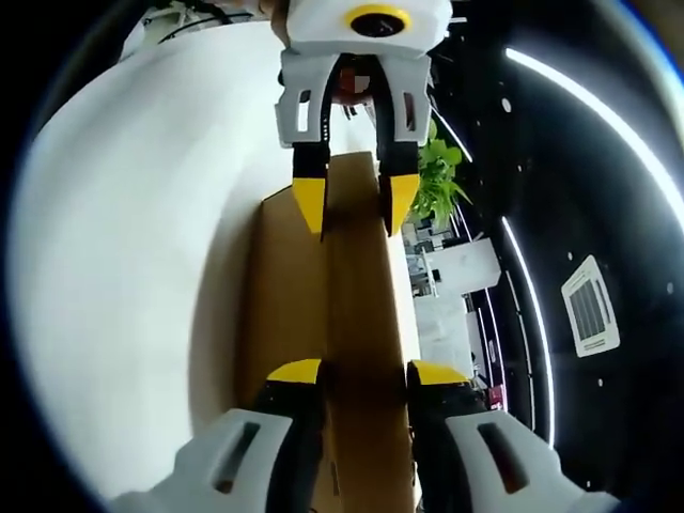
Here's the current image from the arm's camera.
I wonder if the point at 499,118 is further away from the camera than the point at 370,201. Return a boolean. true
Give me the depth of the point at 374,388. 10.6 centimeters
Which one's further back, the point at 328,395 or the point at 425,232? the point at 425,232
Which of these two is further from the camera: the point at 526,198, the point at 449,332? the point at 526,198
